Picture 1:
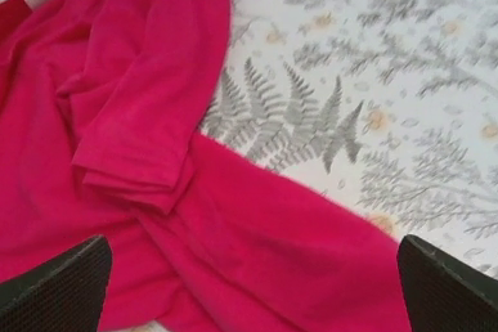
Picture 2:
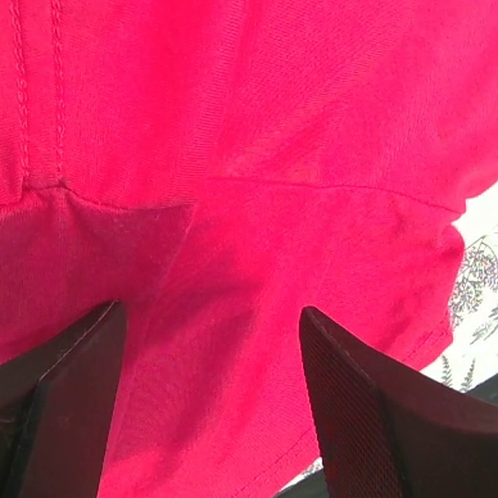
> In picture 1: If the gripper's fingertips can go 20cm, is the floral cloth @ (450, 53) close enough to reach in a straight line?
No.
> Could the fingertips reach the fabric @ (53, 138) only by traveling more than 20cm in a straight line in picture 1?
Yes.
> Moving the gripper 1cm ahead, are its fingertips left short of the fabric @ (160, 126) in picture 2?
Yes.
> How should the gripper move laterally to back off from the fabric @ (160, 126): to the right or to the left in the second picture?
Right.
